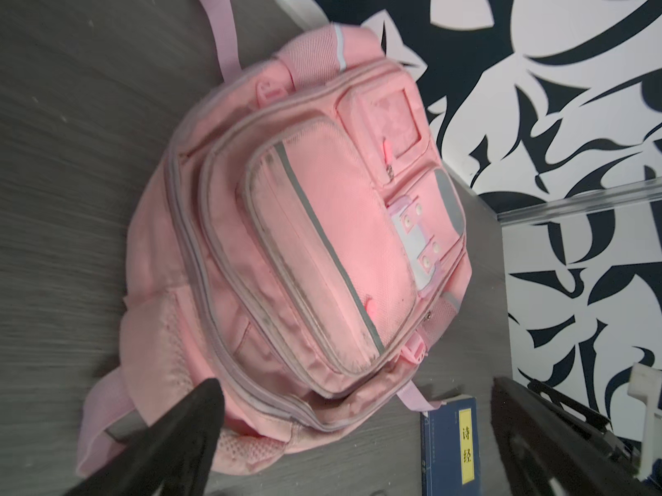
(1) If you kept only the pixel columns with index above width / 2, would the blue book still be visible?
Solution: yes
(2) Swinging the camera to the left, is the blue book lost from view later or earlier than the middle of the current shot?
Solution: earlier
